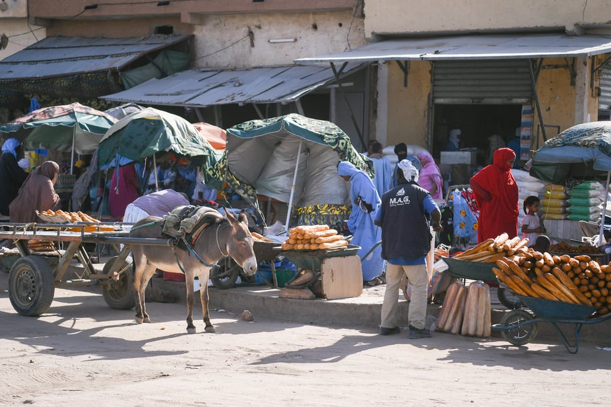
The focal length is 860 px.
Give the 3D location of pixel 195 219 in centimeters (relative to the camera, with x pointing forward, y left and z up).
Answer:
(890, 114, -17)

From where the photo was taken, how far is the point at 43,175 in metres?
12.0

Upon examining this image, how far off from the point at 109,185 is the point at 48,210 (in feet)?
15.4

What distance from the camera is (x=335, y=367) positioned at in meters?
7.50

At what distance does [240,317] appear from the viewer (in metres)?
10.6

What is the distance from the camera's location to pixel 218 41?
2017 centimetres

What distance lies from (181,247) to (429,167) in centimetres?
642

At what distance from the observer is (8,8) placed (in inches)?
897

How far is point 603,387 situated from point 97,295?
755 centimetres

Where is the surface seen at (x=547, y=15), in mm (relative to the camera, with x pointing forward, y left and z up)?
(15353, -4301, 3349)

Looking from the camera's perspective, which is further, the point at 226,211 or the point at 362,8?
the point at 362,8

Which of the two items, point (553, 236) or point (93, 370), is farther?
point (553, 236)

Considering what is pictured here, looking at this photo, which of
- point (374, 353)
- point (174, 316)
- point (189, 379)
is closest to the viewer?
point (189, 379)

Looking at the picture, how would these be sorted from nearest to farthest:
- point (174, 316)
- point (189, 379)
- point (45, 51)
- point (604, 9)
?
point (189, 379), point (174, 316), point (604, 9), point (45, 51)

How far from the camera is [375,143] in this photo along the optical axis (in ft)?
48.0

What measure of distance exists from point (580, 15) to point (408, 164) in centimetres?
730

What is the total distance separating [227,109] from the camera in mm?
19430

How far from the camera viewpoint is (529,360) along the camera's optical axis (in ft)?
26.4

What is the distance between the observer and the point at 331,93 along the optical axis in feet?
57.3

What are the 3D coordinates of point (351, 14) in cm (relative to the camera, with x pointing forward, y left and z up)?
(1806, -97, 397)

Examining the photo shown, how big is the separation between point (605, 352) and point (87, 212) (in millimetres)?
11189

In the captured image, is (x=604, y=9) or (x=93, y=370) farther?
(x=604, y=9)

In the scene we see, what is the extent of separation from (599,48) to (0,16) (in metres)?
16.3
